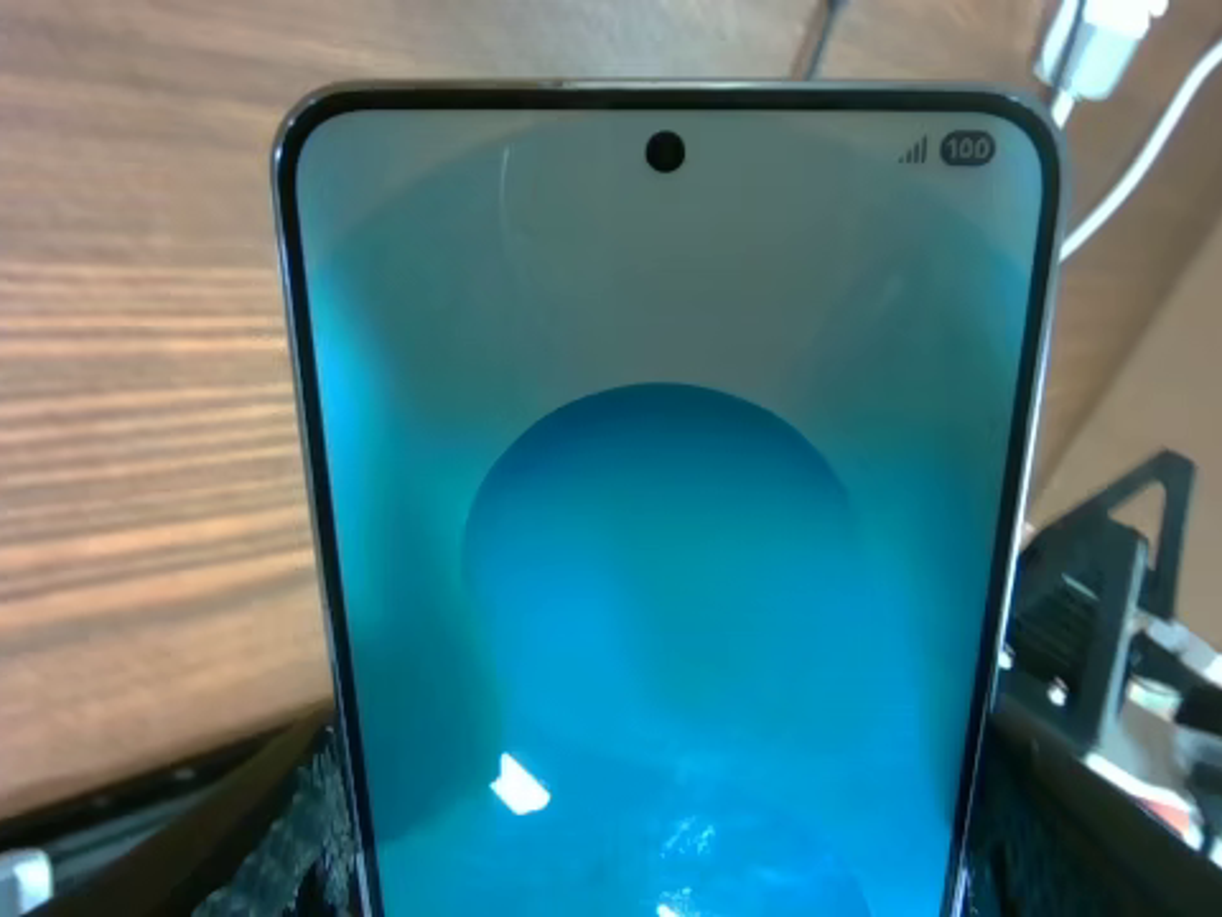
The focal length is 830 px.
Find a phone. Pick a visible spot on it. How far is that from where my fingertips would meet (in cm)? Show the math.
Where the fingertips would meet: at (652, 752), depth ≈ 9.5 cm
Phone: at (668, 301), depth ≈ 7.8 cm
Ahead = object depth − fingertip depth = 7.8 − 9.5 = -1.7 cm
Right of the fingertips ≈ 0.2 cm
Down from the fingertips ≈ -4.9 cm
Total distance = √(ahead² + right² + down²) = √((-1.7)² + 0.2² + (-4.9)²) = 5.2 cm
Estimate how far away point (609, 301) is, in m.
0.08
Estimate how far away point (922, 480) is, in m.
0.08
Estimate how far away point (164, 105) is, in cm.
20.8
